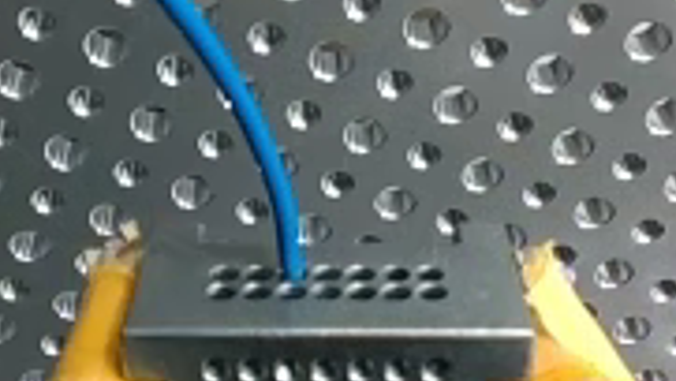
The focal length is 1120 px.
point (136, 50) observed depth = 22 centimetres
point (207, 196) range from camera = 25 centimetres
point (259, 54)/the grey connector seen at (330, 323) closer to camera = The grey connector seen at (330, 323)
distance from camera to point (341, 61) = 23 centimetres
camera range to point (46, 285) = 26 centimetres
